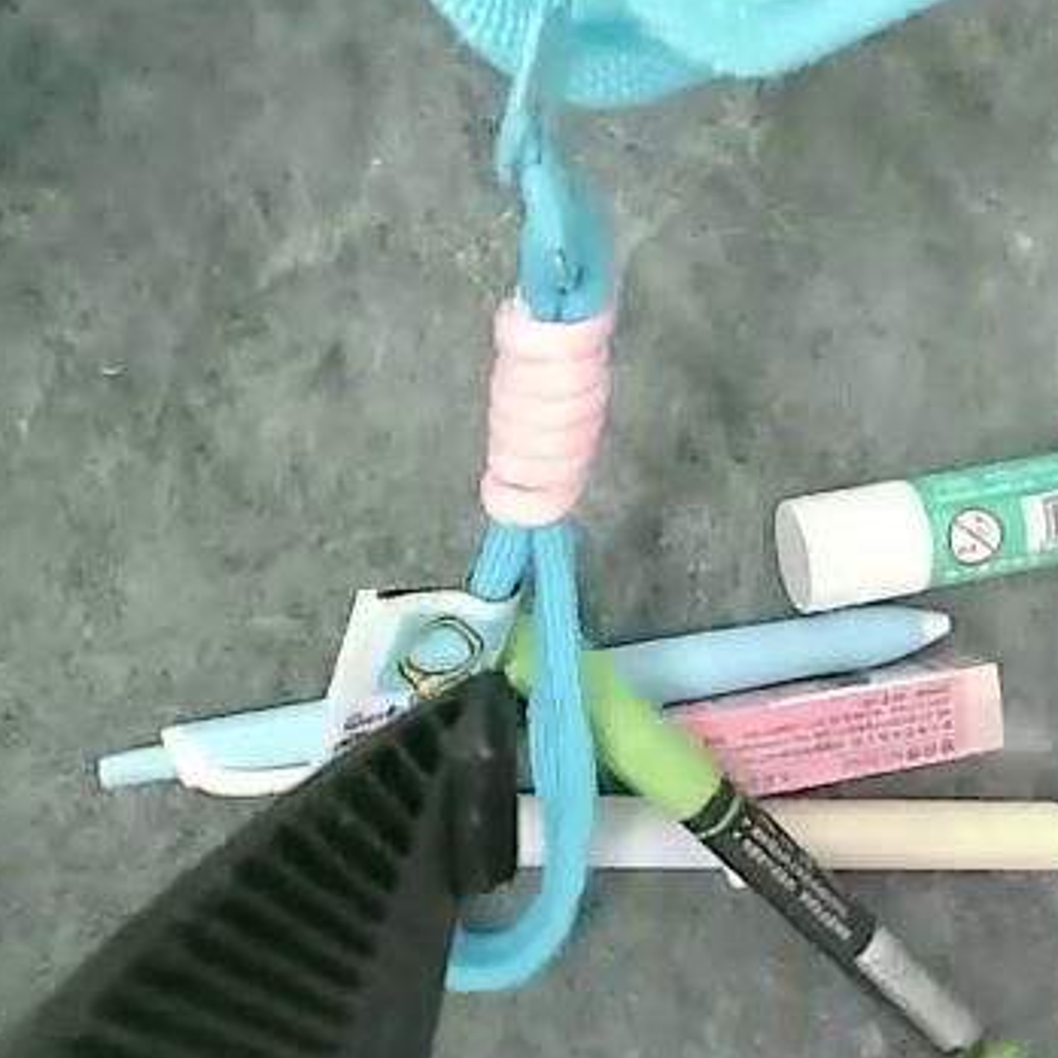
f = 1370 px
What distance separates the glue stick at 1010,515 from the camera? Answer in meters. Roughly 0.236 m.
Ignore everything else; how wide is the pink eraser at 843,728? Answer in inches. Roughly 0.7 in.
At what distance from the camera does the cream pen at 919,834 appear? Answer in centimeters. Roughly 24.1 cm.
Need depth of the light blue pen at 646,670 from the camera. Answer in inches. Roughly 9.2 in.
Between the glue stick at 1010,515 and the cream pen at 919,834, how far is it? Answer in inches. Roughly 2.3 in.
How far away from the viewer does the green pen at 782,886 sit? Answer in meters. Roughly 0.235 m.
